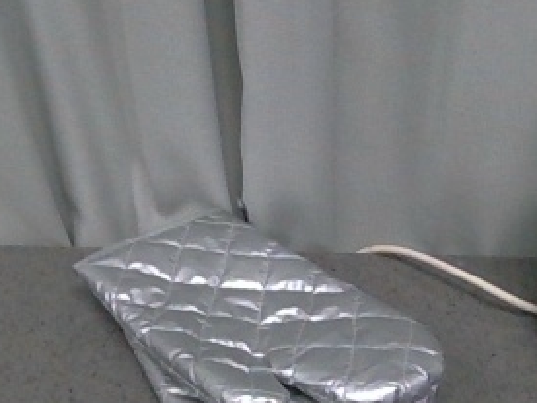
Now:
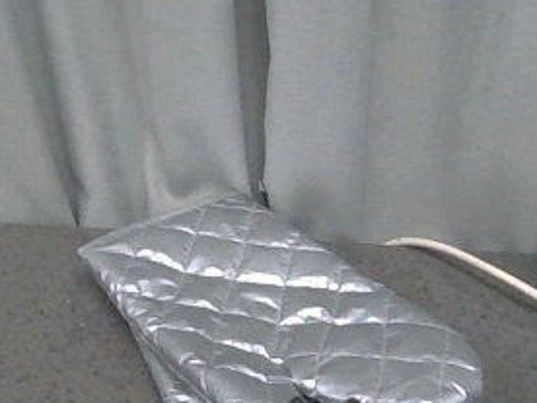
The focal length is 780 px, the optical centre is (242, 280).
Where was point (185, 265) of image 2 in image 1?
[173, 275]
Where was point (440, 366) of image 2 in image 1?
[404, 352]
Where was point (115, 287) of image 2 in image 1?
[110, 295]
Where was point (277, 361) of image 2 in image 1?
[258, 355]
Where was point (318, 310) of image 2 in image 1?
[294, 310]
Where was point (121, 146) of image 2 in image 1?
[111, 171]
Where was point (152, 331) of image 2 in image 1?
[145, 333]
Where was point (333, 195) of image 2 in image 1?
[307, 208]
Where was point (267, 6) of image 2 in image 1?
[238, 39]
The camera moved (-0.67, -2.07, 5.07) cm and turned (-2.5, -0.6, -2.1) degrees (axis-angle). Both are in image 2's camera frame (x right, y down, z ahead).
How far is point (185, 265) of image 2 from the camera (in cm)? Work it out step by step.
In image 1: (173, 275)
Lens distortion: small
Corrected for the turn = (173, 275) rotated by (2.5, 0.6, 2.1) degrees = (182, 239)
Parallax in y = 239 - 265 = -26 px
Pixels from centre = 239 - 280 = -41 px
Depth = (focal length · move down - pixels from centre · move ahead) / parallax = (780 · (-2.07) - (-41) · 5.07) / (-26) = (-1614.6 - (-207.87)) / (-26) = -1406.73 / (-26) = 54.1 cm
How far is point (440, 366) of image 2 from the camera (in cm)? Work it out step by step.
In image 1: (404, 352)
Lens distortion: small
Corrected for the turn = (404, 352) rotated by (2.5, 0.6, 2.1) degrees = (410, 324)
Parallax in y = 324 - 366 = -42 px
Pixels from centre = 324 - 280 = 44 px
Depth = (focal length · move down - pixels from centre · move ahead) / parallax = (780 · (-2.07) - 44 · 5.07) / (-42) = (-1614.6 - 223.08) / (-42) = -1837.68 / (-42) = 43.8 cm
